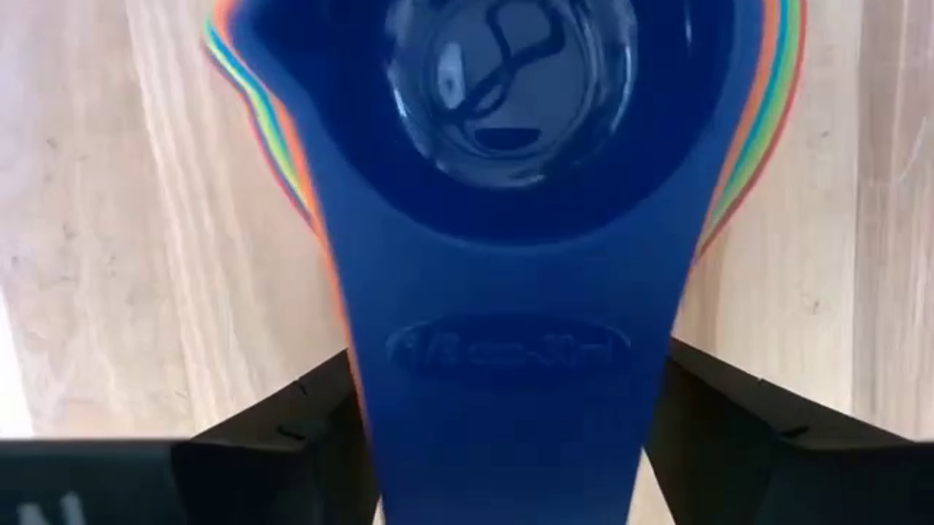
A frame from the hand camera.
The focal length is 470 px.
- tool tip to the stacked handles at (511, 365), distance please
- 46 mm
